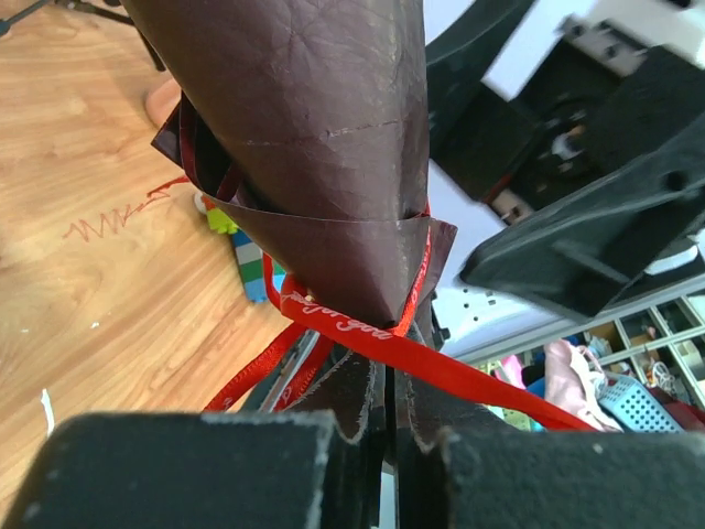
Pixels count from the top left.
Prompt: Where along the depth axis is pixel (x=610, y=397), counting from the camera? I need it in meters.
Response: The depth is 1.005 meters.

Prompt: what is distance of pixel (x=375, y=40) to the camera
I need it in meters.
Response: About 0.078 meters from the camera.

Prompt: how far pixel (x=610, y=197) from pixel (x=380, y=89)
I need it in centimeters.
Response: It comes to 10.9 centimeters.

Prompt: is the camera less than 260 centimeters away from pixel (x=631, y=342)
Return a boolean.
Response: false

